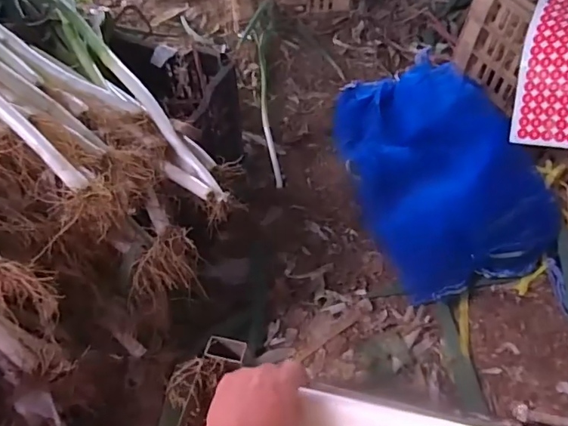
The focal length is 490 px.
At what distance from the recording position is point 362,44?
4.394ft

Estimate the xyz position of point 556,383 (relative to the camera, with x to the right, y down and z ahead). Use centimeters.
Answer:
(44.8, 28.0, 82.1)

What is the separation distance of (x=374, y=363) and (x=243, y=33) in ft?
3.09

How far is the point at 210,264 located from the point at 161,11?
89.7cm

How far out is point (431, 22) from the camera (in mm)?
1347

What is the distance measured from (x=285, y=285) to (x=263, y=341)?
11.9 cm

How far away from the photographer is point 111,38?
95.0cm

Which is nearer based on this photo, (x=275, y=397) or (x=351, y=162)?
(x=275, y=397)

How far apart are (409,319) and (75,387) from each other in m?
0.55

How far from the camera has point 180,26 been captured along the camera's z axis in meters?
1.41

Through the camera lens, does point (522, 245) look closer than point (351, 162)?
Yes

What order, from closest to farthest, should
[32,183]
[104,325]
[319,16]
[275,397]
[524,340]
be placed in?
[275,397] < [32,183] < [104,325] < [524,340] < [319,16]

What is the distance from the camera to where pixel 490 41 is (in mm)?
1026

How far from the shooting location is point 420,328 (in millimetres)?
859

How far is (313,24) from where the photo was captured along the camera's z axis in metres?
1.37

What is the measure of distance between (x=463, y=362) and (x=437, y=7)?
3.502 feet

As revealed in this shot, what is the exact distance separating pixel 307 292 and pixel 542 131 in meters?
0.52

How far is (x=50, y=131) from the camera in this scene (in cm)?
57.7

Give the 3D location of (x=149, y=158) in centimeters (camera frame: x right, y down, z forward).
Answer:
(-19.0, -7.6, 68.9)

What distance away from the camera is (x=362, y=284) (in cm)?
92.9

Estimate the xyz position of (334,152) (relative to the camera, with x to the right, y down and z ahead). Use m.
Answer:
(0.115, -0.135, 1.110)

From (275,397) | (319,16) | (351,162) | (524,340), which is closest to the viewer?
(275,397)

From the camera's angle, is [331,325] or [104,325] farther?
[331,325]
